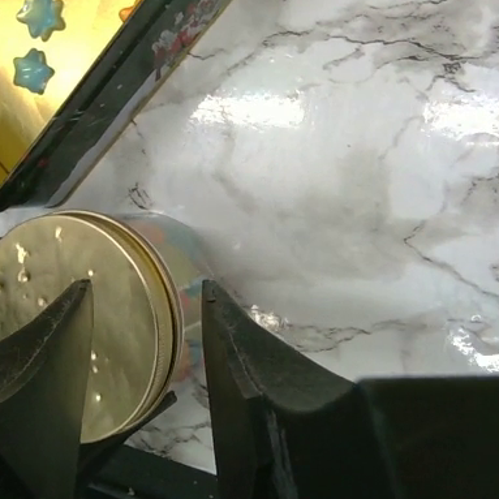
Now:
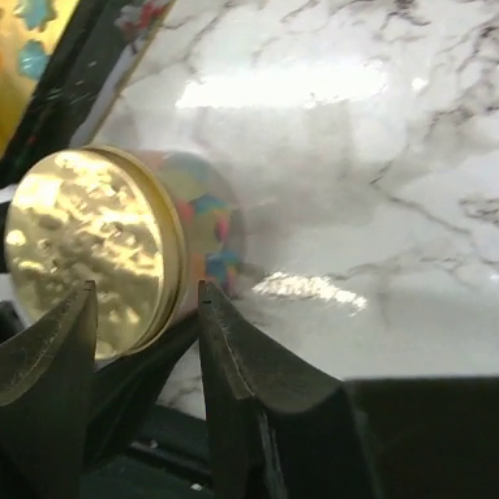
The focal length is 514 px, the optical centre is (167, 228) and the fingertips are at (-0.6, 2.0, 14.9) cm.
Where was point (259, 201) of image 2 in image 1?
[282, 247]
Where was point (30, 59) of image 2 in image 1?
[30, 69]
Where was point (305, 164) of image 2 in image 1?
[335, 214]
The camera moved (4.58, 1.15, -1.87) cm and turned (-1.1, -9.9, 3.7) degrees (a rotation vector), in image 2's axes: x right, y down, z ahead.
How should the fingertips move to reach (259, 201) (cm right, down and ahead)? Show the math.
Same point in image 1: (282, 247)
Lens distortion: small
With the camera's turn undone = (282, 247) rotated by (1.1, 9.9, -3.7) degrees = (381, 227)
Shift in x = 381 − 259 = 122 px
Pixels from centre = 381 − 167 = 214 px
Depth = (focal length × move right − pixels from centre × move ahead) / shift = (514 × 4.58 − 214 × (-1.87)) / 122 = (2354.12 − (-400.18)) / 122 = 2754.3 / 122 = 22.6 cm
Right of the camera = (x − centre x) × depth / focal length = (259 − 167) × 22.6 / 514 = 4.0 cm
Down from the camera = (y − centre y) × depth / focal length = (201 − 228) × 22.6 / 514 = -1.2 cm
Offset = (right, down, depth) − fingertips = (4.0, -1.2, 22.6) − (-0.6, 2.0, 14.9) = (4.6, -3.2, 7.7) cm
Between the fingers? no
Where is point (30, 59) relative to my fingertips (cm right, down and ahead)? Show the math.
Same point in image 1: (30, 69)
Lens distortion: small
With the camera's turn undone = (30, 69) rotated by (1.1, 9.9, -3.7) degrees = (111, 69)
Shift in x = 111 − 30 = 81 px
Pixels from centre = 111 − 167 = -56 px
Depth = (focal length × move right − pixels from centre × move ahead) / shift = (514 × 4.58 − (-56) × (-1.87)) / 81 = (2354.12 − 104.72) / 81 = 2249.4 / 81 = 27.8 cm
Right of the camera = (x − centre x) × depth / focal length = (30 − 167) × 27.8 / 514 = -7.4 cm
Down from the camera = (y − centre y) × depth / focal length = (59 − 228) × 27.8 / 514 = -9.1 cm
Offset = (right, down, depth) − fingertips = (-7.4, -9.1, 27.8) − (-0.6, 2.0, 14.9) = (-6.8, -11.1, 12.9) cm
Between the fingers? no
